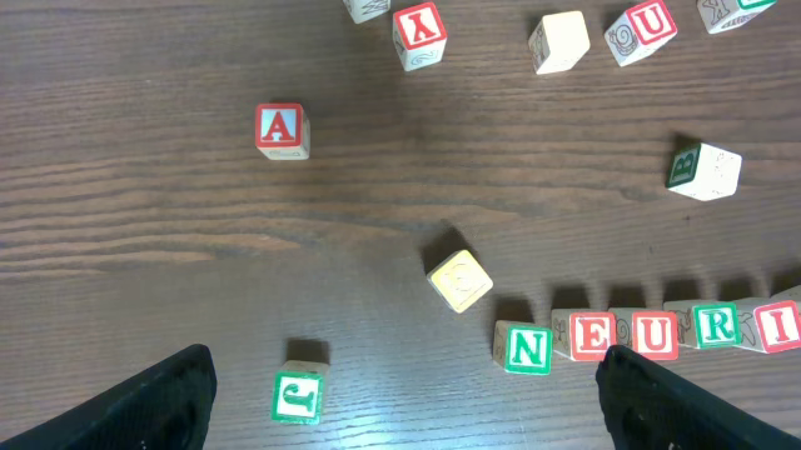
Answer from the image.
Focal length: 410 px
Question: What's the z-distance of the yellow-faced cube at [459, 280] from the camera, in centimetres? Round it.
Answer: 26 cm

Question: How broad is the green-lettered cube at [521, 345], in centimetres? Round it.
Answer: 4 cm

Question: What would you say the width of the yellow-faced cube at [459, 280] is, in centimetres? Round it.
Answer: 3 cm

